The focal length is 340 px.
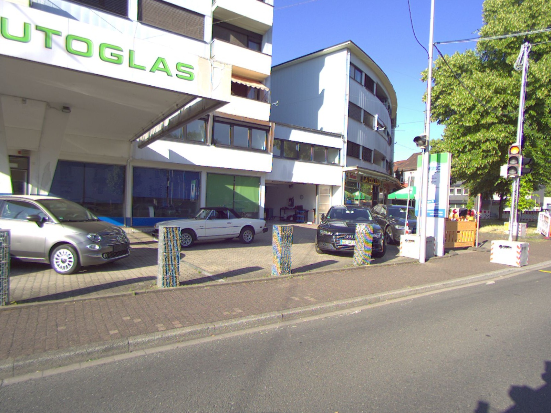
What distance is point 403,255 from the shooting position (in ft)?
32.4

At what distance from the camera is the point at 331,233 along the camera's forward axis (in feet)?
30.1

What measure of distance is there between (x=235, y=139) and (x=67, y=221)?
16.4 metres

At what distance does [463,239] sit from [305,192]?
544 inches

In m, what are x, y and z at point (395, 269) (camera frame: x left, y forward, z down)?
(-2.73, 7.73, 1.38)

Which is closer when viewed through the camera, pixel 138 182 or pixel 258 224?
pixel 258 224

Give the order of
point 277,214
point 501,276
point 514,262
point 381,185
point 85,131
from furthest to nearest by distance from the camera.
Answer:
point 381,185 → point 277,214 → point 85,131 → point 514,262 → point 501,276

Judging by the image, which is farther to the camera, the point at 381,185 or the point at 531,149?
the point at 381,185

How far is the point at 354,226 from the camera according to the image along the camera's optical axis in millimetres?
8278

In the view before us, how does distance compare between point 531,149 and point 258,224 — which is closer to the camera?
point 258,224

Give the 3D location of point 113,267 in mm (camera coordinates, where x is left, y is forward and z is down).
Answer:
(3441, 7139, 1244)

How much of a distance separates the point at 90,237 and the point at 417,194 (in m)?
8.63

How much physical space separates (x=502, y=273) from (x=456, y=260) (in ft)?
3.75

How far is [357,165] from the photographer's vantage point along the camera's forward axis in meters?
22.9

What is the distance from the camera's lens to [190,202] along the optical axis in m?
19.7

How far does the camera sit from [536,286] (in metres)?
6.74

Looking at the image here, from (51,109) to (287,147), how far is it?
61.1 feet

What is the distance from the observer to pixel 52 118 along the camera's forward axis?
9328 millimetres

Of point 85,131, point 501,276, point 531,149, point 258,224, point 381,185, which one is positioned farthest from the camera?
point 381,185

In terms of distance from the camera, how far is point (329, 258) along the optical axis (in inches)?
341

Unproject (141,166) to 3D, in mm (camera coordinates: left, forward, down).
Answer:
(6470, 16279, -1873)

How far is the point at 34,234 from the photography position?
652 cm

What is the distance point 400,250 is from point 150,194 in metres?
11.9
